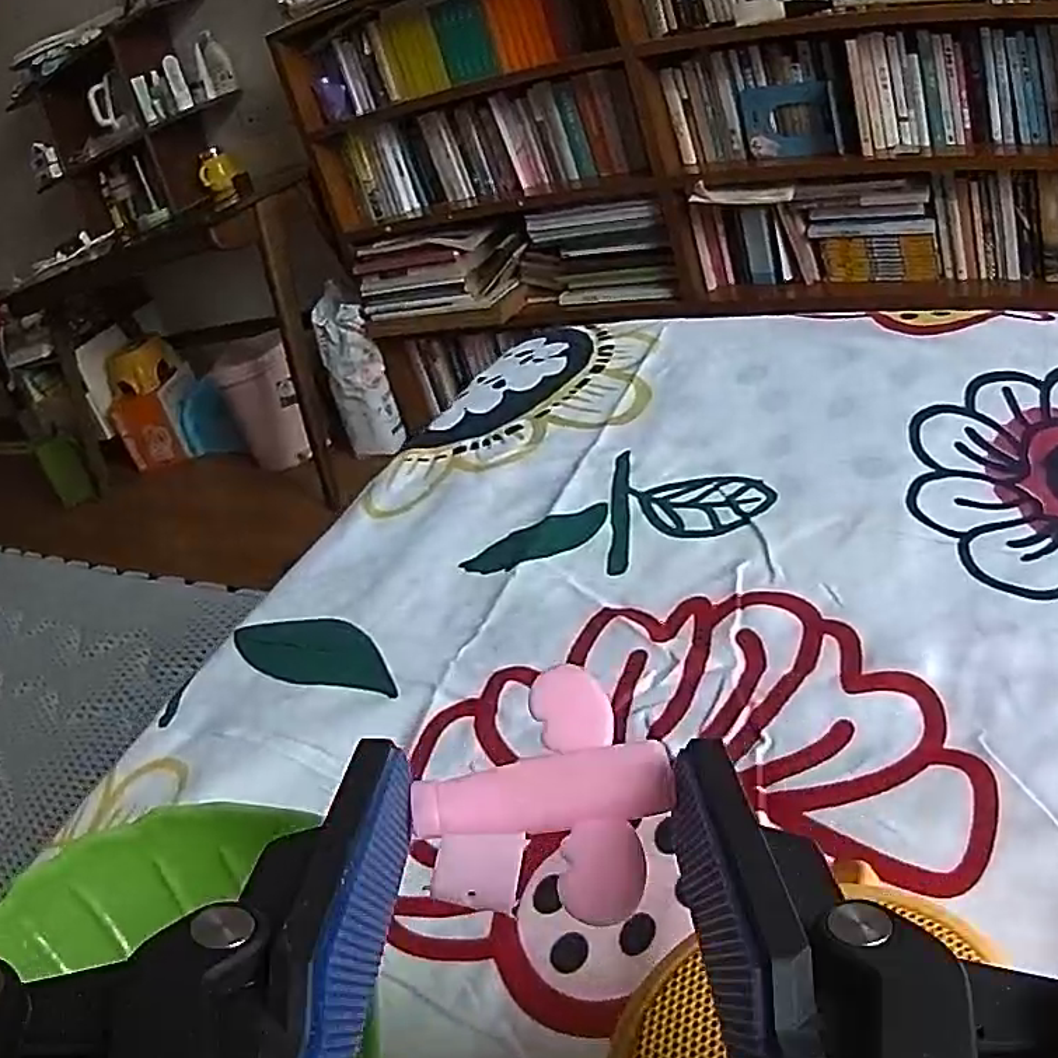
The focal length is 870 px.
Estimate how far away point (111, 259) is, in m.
1.88
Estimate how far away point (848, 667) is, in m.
0.26
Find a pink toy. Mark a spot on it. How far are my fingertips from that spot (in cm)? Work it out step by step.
Where the fingertips would meet: at (556, 775), depth ≈ 12.9 cm
Pink toy: at (593, 786), depth ≈ 12.3 cm
Ahead = object depth - fingertip depth = 12.3 - 12.9 = -0.6 cm
Right of the fingertips ≈ 0.5 cm
Down from the fingertips ≈ 0.0 cm
Total distance = √(ahead² + right² + down²) = √((-0.6)² + 0.5² + 0.0²) = 0.8 cm
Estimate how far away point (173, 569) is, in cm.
197.9
